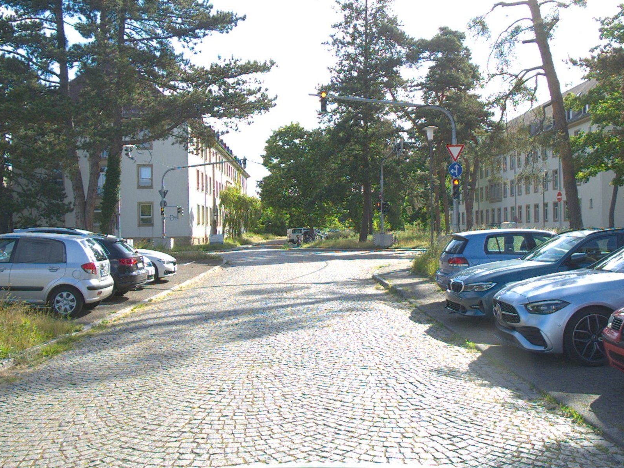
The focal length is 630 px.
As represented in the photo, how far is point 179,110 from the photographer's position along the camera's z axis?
2962 cm

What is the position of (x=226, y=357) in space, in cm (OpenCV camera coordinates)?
(-103, 141, 753)

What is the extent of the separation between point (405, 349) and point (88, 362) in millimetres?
3963

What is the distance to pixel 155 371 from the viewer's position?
6.95 metres

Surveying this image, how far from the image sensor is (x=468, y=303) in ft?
33.2

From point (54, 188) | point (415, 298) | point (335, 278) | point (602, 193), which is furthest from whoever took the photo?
point (602, 193)

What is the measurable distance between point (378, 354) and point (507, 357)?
5.12 feet

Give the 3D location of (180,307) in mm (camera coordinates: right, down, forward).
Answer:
(-2725, 1458, 13110)

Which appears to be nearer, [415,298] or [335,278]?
[415,298]

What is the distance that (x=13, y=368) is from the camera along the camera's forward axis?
303 inches

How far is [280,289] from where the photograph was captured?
649 inches

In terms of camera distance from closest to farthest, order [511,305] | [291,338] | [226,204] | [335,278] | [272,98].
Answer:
1. [511,305]
2. [291,338]
3. [335,278]
4. [272,98]
5. [226,204]

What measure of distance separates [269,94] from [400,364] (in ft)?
81.4

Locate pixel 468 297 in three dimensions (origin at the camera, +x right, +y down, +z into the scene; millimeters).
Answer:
(2503, 969, 10070)

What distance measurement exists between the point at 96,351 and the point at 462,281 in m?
5.72

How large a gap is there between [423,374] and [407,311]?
18.3 feet

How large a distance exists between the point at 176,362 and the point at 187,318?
3947 mm

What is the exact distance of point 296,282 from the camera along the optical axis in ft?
60.5

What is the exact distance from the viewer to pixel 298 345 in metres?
8.37

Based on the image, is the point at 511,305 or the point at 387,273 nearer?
the point at 511,305

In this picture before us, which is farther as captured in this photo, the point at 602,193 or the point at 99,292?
the point at 602,193

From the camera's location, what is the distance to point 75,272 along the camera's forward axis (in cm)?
1171

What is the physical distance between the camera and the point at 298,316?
36.8 ft
